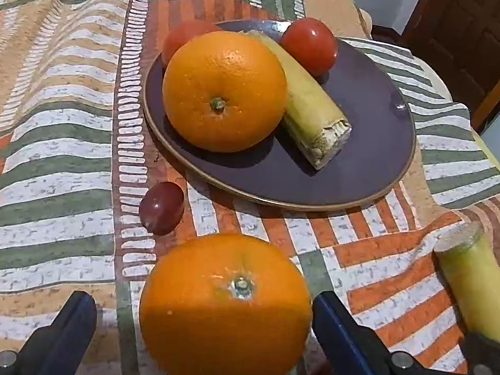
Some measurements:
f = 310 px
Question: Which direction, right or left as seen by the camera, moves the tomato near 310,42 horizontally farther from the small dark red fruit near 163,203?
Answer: right

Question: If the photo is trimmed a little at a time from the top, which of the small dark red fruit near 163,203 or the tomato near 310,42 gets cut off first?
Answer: the tomato

